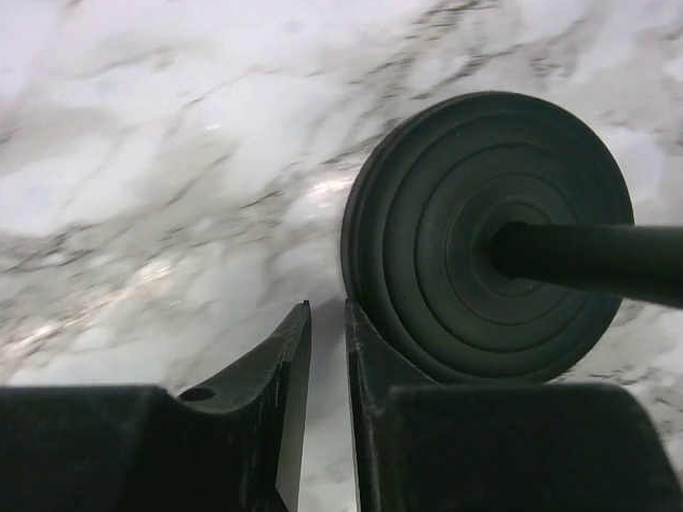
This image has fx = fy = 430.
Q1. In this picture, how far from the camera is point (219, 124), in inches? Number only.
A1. 5.6

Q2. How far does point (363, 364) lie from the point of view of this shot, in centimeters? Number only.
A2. 9.1

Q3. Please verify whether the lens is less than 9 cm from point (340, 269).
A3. No.

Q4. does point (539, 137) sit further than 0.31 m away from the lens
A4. No.

